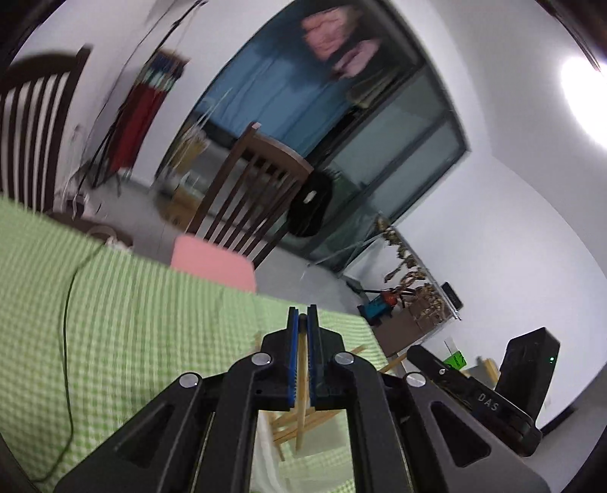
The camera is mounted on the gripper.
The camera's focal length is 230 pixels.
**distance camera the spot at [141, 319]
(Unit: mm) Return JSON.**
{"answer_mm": 279}

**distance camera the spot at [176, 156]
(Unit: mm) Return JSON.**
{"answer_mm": 1686}

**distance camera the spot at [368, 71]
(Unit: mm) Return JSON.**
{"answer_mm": 1908}

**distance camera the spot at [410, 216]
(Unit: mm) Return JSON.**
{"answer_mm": 2676}

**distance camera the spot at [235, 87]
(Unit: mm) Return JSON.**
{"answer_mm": 2036}

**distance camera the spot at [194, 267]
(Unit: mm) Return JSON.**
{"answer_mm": 766}

